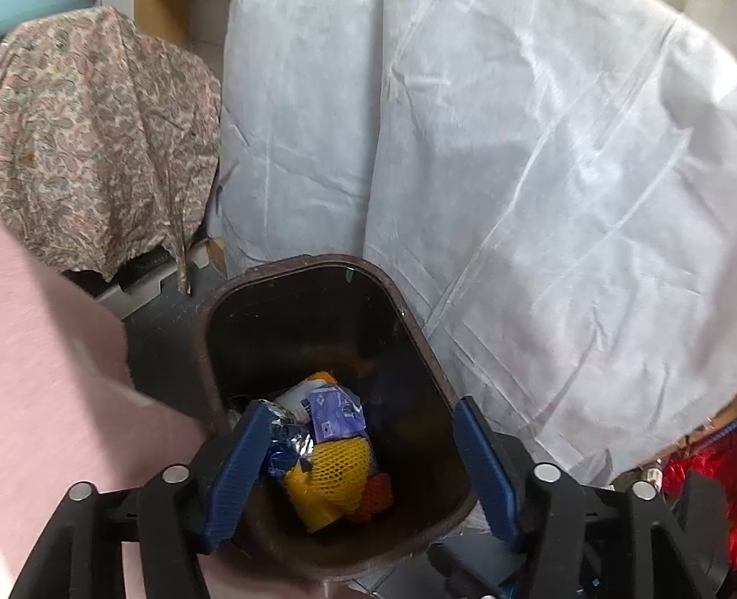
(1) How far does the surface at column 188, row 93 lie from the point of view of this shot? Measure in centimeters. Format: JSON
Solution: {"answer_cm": 56}
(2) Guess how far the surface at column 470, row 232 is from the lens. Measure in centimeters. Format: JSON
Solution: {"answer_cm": 29}
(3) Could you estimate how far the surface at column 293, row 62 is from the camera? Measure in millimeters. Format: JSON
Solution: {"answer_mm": 326}
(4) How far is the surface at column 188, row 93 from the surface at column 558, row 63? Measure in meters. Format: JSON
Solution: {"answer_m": 0.67}
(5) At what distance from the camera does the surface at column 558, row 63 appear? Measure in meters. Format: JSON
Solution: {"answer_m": 0.19}
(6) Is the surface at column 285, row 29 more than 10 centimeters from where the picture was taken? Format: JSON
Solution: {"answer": true}
